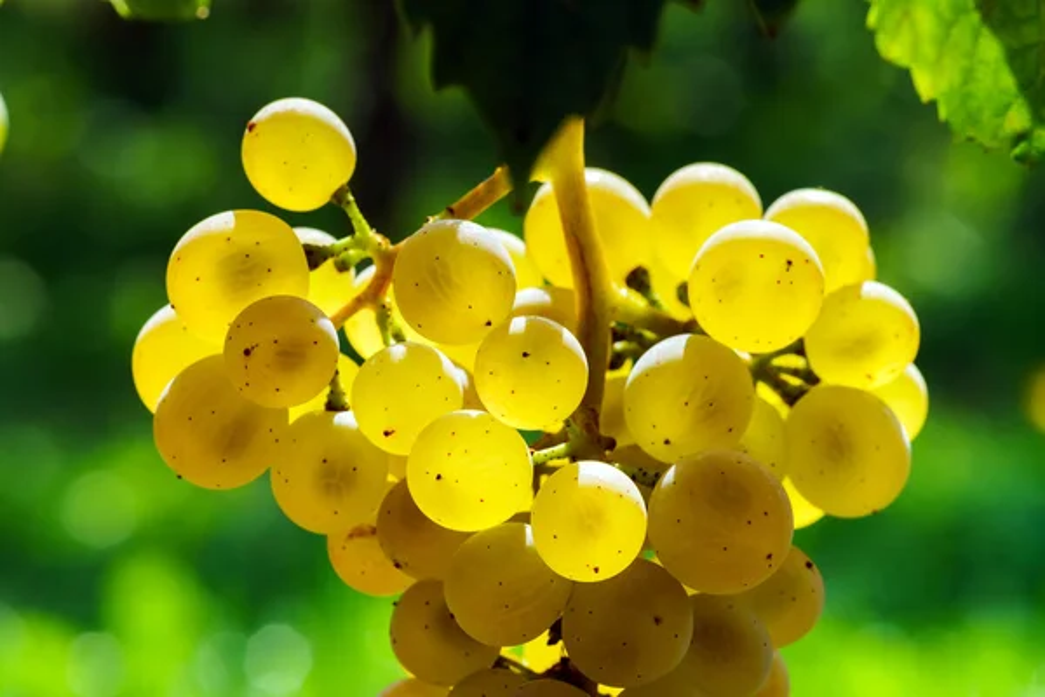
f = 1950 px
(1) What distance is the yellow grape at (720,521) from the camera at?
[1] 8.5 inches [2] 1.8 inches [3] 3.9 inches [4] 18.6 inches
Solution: 1
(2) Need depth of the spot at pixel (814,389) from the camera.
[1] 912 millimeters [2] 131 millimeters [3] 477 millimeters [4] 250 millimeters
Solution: 4
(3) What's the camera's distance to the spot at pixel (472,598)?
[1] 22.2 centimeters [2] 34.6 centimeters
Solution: 1
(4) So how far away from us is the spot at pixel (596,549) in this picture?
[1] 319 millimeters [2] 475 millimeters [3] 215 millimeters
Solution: 3
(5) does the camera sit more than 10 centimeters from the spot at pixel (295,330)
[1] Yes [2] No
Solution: 1
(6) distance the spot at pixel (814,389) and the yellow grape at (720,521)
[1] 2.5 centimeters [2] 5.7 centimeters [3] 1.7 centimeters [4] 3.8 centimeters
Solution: 4
